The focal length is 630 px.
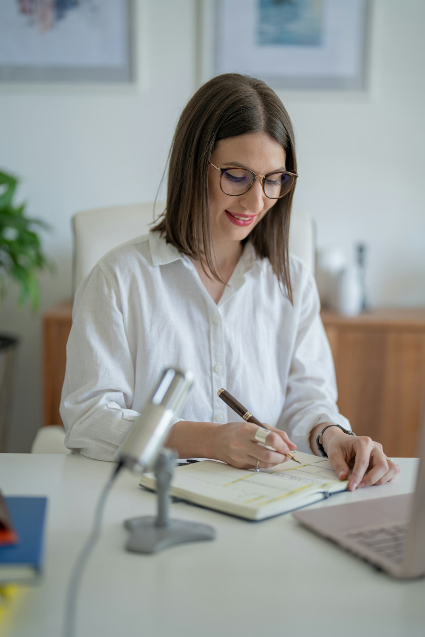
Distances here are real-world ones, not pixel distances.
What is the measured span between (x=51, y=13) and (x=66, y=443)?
1.98 m

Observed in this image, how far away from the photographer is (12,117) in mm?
2545

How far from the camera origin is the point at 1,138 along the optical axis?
2.56m

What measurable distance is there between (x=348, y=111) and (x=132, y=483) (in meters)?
2.09

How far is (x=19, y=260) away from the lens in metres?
2.43

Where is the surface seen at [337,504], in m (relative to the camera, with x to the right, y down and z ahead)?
(0.18, 0.26, 0.89)

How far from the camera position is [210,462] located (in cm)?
105

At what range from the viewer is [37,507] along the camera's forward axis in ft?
2.51

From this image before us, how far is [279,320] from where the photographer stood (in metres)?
1.49

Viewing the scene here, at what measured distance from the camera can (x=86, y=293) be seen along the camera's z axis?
130cm

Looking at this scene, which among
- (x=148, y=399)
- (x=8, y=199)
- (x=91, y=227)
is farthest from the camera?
(x=8, y=199)

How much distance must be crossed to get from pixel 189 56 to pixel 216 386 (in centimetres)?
169

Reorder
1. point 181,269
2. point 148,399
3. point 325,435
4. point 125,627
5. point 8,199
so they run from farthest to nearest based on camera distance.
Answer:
point 8,199
point 181,269
point 325,435
point 148,399
point 125,627

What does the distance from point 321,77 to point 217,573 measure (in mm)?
2312

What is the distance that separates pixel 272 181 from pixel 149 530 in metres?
0.81

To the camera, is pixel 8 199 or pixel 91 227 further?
pixel 8 199

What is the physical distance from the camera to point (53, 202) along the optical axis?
260 cm

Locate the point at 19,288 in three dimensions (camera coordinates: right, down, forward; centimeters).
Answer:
(-81, -13, 264)

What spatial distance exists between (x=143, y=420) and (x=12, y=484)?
38cm

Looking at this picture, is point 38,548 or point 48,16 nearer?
point 38,548

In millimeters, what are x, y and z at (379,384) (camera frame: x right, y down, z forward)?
(615, 245, 2328)

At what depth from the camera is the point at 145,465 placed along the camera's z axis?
639mm

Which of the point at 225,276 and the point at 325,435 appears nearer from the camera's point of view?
the point at 325,435
